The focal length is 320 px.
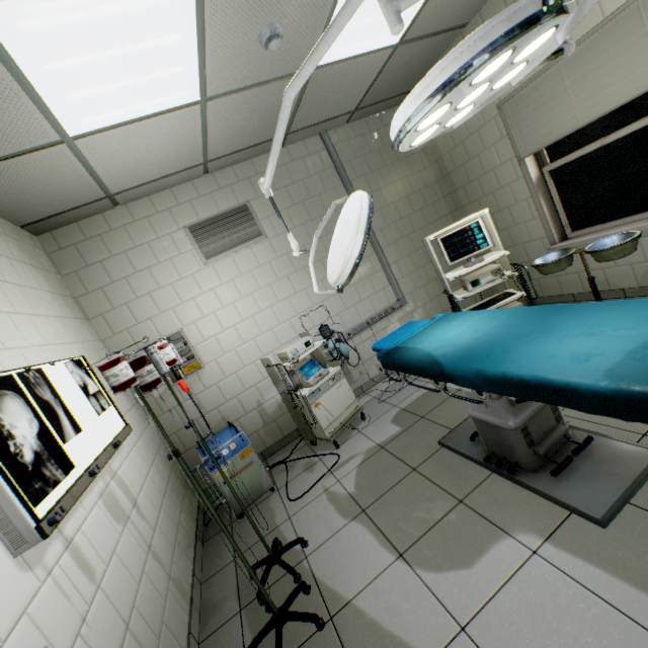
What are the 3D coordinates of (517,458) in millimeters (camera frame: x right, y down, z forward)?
(1196, 827, 1998)

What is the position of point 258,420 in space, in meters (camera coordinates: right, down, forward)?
(-0.79, 1.17, 3.92)

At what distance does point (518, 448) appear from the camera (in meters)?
1.95

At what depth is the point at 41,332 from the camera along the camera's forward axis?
2285 mm

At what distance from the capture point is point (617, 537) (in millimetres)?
1487

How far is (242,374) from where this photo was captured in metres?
3.87

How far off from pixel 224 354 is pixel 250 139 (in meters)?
2.40

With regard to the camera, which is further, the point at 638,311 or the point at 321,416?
the point at 321,416

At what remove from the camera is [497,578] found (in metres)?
1.56

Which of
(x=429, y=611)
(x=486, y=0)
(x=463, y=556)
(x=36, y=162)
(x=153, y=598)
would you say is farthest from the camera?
(x=486, y=0)

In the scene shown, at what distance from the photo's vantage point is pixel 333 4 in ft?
7.47

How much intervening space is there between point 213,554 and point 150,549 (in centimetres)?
82

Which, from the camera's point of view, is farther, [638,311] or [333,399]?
[333,399]

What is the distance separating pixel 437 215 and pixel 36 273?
15.7 feet

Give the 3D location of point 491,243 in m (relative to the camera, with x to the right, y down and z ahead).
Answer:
(1.57, -0.75, 3.03)

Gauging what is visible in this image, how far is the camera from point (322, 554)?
220cm

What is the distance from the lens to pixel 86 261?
3.38 metres

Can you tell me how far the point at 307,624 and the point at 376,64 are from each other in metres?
4.58

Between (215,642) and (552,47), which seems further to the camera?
(215,642)

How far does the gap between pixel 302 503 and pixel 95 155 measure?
10.8 ft

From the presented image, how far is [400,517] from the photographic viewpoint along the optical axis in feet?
7.11

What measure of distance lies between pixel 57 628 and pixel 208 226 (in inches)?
135

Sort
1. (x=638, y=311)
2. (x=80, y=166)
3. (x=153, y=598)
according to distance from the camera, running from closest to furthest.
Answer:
(x=638, y=311), (x=153, y=598), (x=80, y=166)
